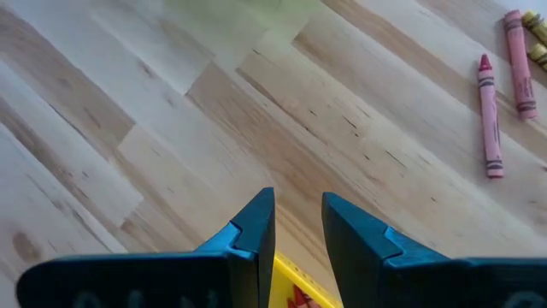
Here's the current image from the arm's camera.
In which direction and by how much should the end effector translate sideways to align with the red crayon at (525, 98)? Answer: 16.6cm right.
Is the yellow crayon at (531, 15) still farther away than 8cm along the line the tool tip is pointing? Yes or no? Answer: Yes.
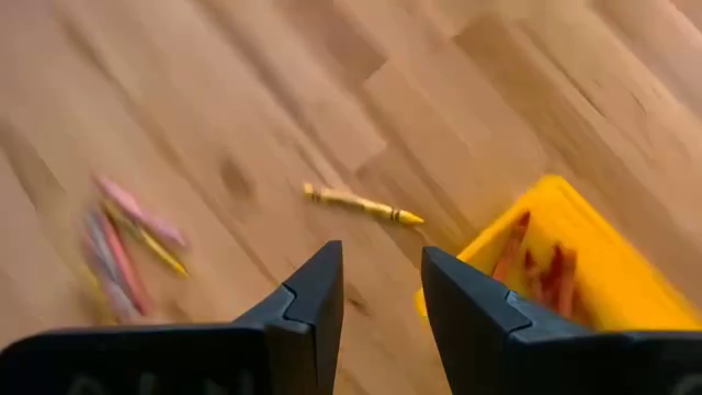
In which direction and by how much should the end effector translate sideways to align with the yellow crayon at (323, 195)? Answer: 3.8cm left.
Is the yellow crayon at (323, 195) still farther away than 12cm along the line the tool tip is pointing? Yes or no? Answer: Yes.
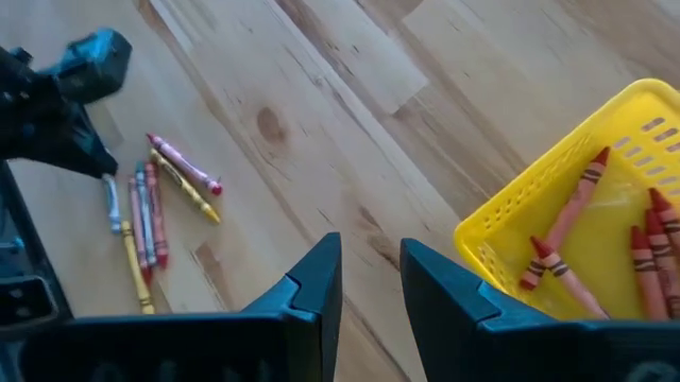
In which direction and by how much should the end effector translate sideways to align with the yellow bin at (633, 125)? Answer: 13.0cm right.
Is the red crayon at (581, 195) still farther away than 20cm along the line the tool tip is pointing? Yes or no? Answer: No.
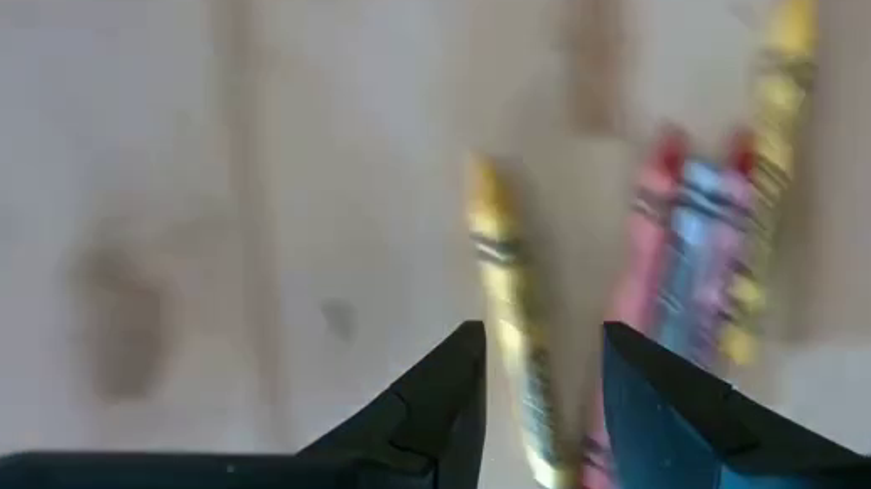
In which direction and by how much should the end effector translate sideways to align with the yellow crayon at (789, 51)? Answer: 6.1cm right.
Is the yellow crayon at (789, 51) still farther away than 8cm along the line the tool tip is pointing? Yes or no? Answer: No.
